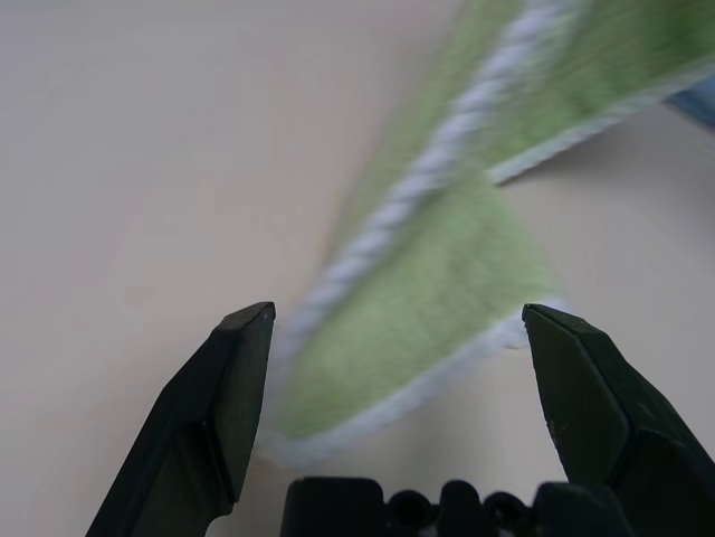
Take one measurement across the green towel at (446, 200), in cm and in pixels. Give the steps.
True size ≈ 11.6 cm
Edges: (375, 155), (545, 263)
Apparent size = √((545 − 375)² + (263 − 155)²) = 201 px
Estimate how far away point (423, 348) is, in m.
0.187
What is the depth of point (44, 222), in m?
0.208
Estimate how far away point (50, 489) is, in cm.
14.5
